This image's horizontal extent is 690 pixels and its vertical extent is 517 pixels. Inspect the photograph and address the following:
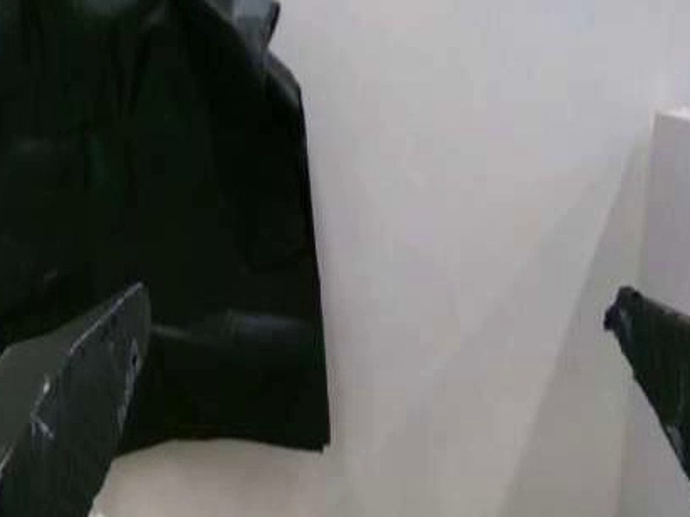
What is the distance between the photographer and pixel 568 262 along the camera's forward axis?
0.57 m

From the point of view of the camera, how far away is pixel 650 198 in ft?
1.85

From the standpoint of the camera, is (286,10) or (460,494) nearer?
(286,10)

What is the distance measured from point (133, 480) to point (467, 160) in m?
0.43

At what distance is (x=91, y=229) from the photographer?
1.534 feet

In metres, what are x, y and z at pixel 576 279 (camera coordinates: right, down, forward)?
(0.241, 0.017, 0.580)

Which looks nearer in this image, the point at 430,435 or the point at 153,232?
the point at 153,232

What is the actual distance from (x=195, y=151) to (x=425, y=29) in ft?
0.73

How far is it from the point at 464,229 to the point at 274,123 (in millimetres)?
211

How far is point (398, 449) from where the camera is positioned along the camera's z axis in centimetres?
59.9

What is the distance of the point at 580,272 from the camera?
578 millimetres

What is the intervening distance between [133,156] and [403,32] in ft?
0.83

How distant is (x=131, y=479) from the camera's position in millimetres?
566

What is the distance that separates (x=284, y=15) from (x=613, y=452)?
511 millimetres

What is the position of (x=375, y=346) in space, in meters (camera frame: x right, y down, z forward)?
(0.030, 0.069, 0.568)

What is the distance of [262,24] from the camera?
442mm

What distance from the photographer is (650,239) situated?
0.57 meters

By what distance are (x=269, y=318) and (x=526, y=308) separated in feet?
0.89

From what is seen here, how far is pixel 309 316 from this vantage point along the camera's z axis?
1.642 ft

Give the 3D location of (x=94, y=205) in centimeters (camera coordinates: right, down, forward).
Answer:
(-21.7, -3.4, 46.3)

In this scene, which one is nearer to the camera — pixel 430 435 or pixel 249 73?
pixel 249 73
